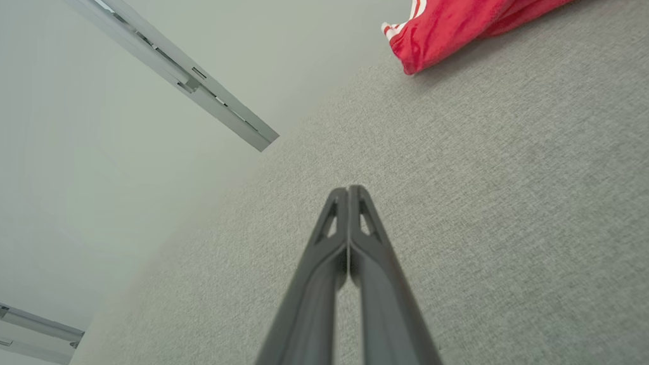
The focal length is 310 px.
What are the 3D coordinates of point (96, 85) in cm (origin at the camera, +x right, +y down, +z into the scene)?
(-51.5, -21.8, 70.8)

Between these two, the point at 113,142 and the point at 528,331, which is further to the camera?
the point at 113,142

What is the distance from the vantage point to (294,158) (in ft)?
1.21

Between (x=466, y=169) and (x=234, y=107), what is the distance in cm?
68.9

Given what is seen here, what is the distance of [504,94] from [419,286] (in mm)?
142

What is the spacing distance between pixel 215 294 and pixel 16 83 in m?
0.75

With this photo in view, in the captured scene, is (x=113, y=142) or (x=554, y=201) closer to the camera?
(x=554, y=201)

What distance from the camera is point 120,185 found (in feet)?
2.83

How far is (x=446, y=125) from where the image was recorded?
230mm

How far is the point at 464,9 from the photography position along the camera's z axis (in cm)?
22.8

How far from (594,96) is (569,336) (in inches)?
5.15

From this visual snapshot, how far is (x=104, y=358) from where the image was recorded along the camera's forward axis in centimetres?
41.9

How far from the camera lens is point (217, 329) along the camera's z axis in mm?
275

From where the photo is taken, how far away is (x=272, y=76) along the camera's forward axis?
2.473 feet

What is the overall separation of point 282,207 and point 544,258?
8.93 inches

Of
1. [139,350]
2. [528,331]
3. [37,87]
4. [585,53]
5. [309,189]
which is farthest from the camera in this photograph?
[37,87]

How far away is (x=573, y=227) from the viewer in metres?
0.14

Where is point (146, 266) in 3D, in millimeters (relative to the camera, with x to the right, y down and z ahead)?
(-287, 136, 517)

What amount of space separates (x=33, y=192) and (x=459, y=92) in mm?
1057

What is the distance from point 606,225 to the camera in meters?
0.13

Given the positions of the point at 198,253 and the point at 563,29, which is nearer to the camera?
the point at 563,29

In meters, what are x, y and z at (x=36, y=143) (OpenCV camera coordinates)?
(-0.698, -0.094, 0.759)

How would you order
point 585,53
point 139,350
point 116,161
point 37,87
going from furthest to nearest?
1. point 116,161
2. point 37,87
3. point 139,350
4. point 585,53
